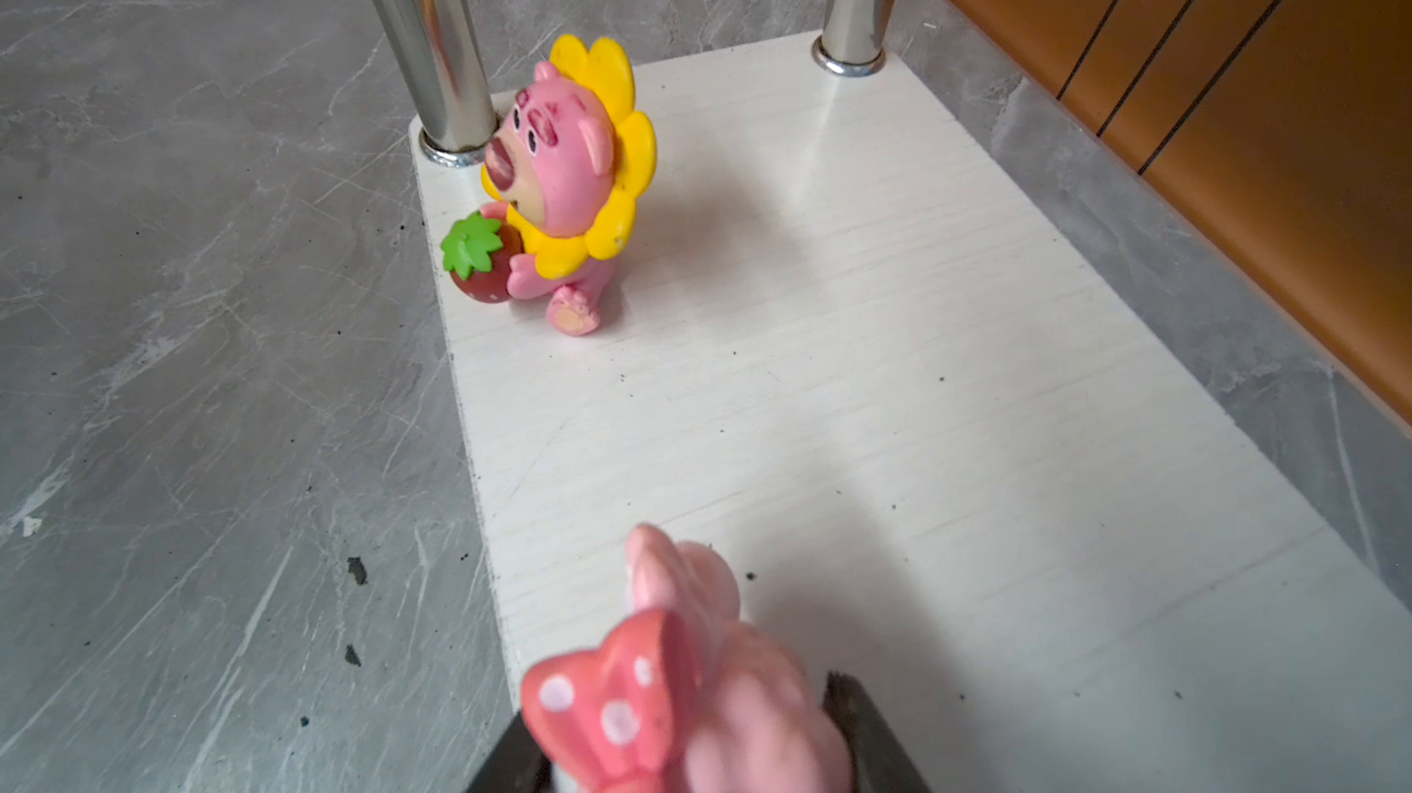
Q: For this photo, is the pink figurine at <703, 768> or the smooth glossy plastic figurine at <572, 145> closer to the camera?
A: the pink figurine
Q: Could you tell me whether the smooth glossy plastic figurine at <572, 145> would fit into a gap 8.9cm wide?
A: yes
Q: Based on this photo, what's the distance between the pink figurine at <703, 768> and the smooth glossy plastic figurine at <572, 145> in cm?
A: 11.5cm
